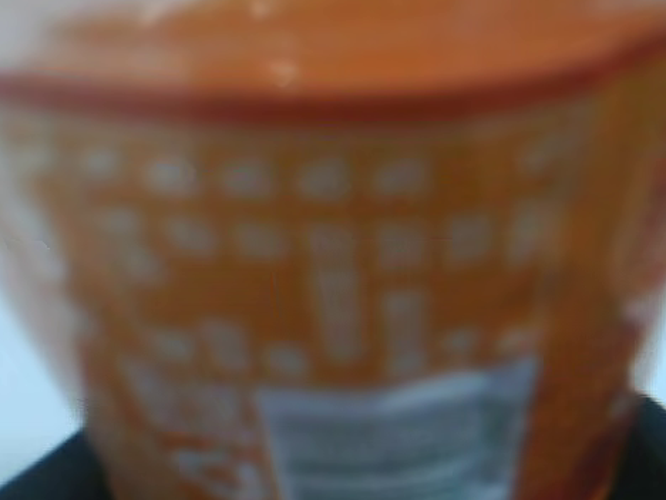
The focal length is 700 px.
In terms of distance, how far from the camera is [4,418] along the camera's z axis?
0.621 ft

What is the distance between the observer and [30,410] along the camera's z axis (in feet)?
0.625

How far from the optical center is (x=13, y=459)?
0.181 metres

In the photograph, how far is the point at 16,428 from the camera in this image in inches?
7.37
